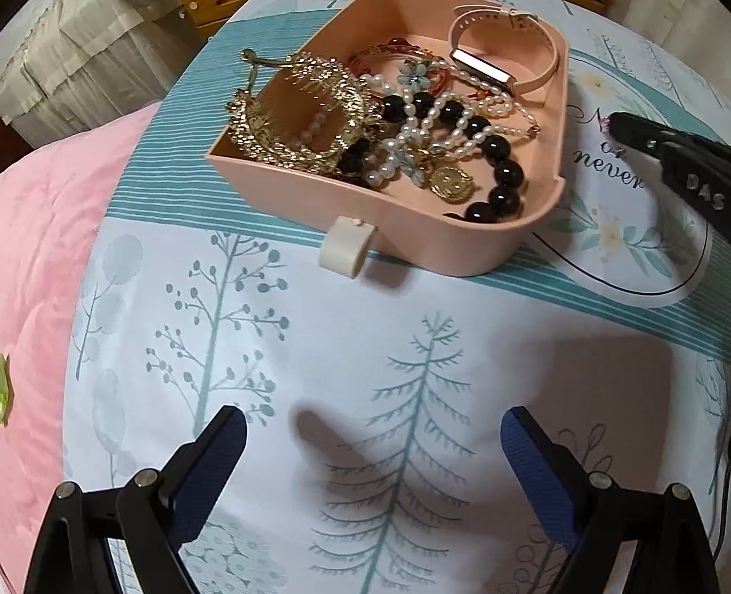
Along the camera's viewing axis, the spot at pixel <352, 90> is 5.4 in out.
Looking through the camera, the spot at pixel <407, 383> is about 5.2 in away.
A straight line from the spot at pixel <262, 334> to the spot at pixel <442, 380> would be 3.2 in long.
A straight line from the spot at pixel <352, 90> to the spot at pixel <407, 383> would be 5.5 in long.
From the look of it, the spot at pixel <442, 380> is 5.2 in from the camera.
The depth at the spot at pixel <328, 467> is 5.0 in.
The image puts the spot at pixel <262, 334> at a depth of 5.7 in.
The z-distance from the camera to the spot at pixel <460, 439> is 4.9 in.
